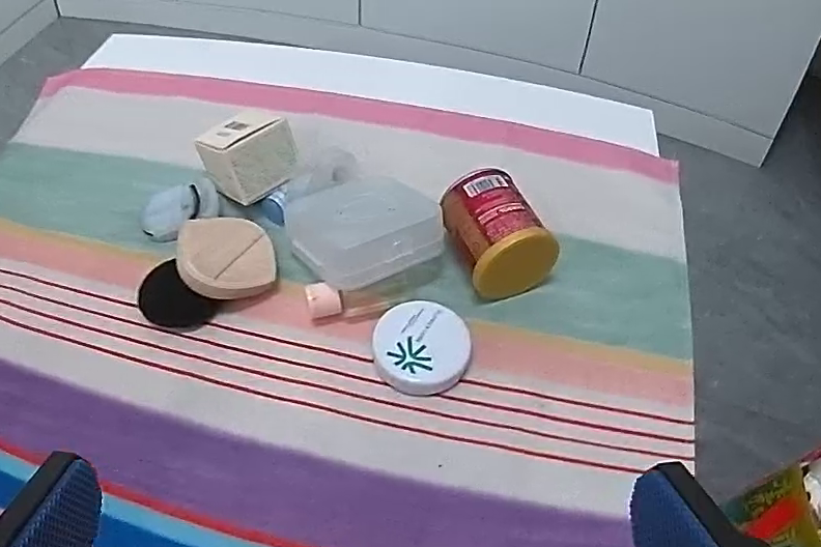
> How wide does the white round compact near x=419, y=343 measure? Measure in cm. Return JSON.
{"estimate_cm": 5.6}
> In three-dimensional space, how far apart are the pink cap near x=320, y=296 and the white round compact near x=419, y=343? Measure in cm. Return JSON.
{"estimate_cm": 6.3}
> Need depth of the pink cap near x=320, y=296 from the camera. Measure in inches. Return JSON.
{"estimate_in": 14.6}
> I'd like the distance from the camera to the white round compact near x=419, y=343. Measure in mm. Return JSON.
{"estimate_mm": 358}
